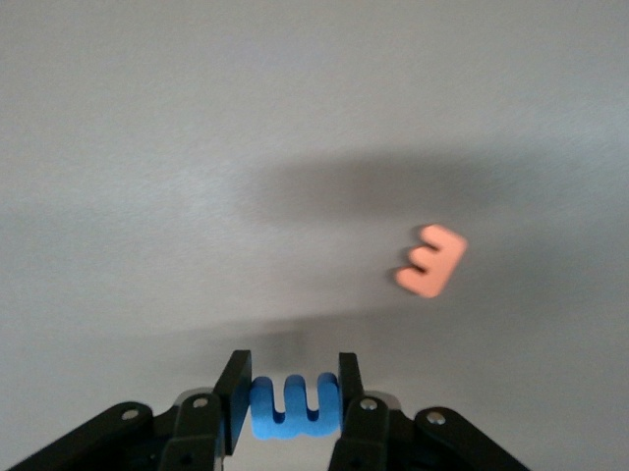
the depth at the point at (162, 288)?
20 cm
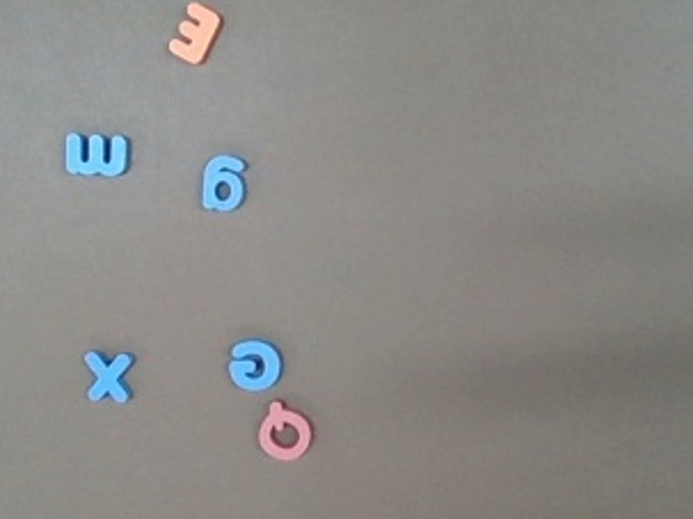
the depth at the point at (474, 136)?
53 cm
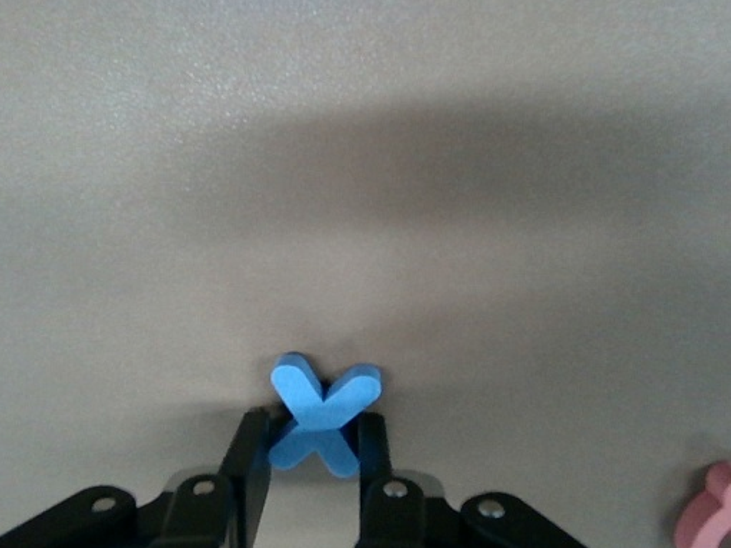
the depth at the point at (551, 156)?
15 cm
